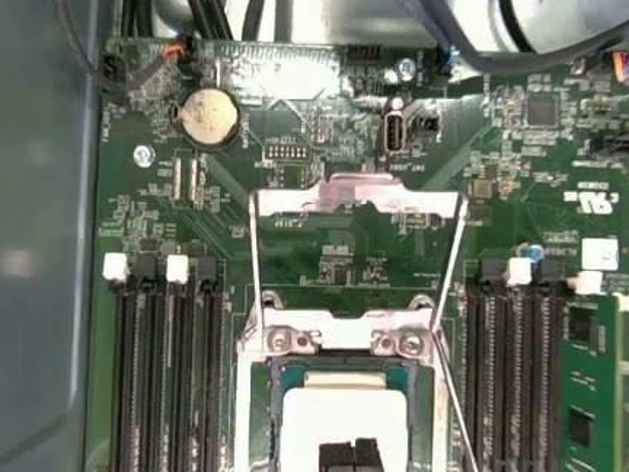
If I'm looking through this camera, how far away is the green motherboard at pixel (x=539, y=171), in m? 0.214m
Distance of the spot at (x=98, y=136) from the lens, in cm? 20.9cm
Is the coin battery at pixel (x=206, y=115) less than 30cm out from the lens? yes
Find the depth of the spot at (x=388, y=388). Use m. 0.202m
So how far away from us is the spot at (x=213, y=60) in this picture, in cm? 21.2cm
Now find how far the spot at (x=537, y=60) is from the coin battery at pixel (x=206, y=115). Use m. 0.121m
